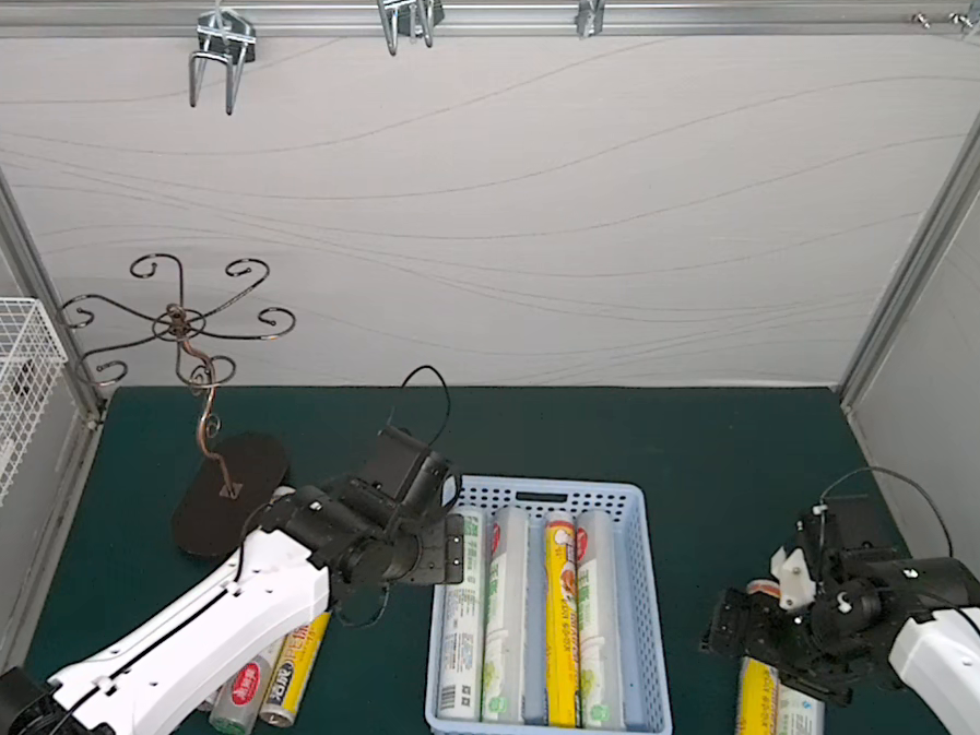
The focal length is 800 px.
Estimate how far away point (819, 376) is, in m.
1.281
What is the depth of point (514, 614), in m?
0.950
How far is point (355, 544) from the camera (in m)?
0.568
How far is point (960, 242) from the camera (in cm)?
103.6
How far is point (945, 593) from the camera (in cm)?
55.8
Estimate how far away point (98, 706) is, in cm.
44.8
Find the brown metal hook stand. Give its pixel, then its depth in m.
(221, 309), 0.882 m
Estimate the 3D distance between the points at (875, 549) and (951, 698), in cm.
14.9
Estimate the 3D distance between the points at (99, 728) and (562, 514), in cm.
71.1
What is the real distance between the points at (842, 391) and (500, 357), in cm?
54.3
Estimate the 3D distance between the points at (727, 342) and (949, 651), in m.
0.756
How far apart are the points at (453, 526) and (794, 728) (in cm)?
44.0
